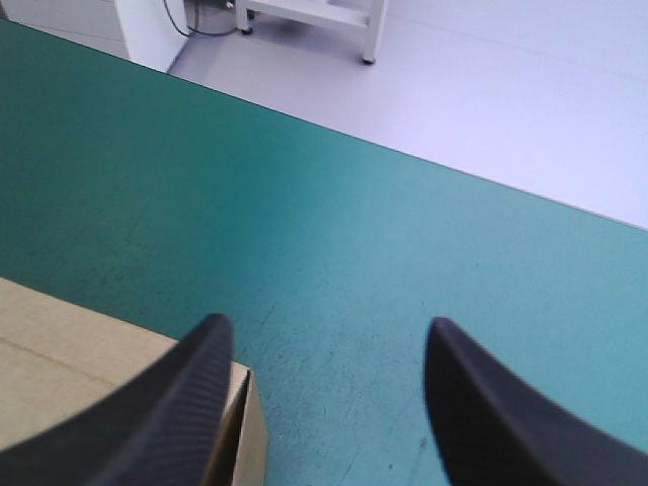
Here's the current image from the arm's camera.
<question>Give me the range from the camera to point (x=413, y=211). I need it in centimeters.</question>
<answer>about 63.3 centimeters</answer>
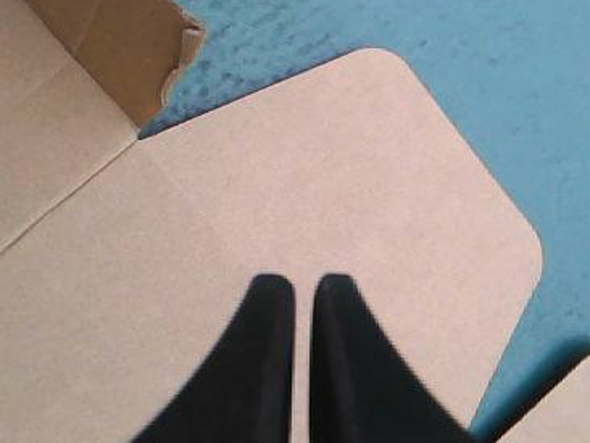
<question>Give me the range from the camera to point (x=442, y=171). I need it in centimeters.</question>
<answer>about 32.4 centimeters</answer>
